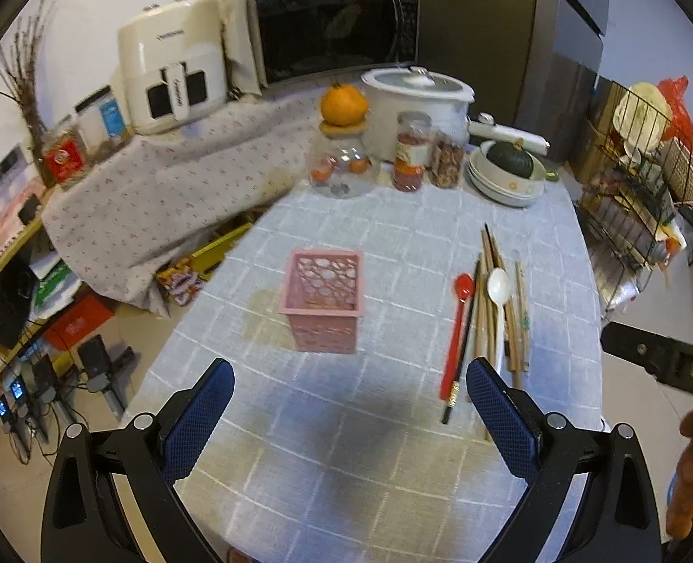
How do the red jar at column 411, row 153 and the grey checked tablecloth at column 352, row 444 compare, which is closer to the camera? grey checked tablecloth
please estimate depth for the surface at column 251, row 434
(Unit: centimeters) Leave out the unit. 27.2
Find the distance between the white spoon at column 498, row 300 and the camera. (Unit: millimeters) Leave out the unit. 348
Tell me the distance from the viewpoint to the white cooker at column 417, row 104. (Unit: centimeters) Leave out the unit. 43.1
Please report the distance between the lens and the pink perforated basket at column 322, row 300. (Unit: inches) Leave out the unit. 13.6
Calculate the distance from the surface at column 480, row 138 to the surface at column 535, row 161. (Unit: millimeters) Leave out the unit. 146
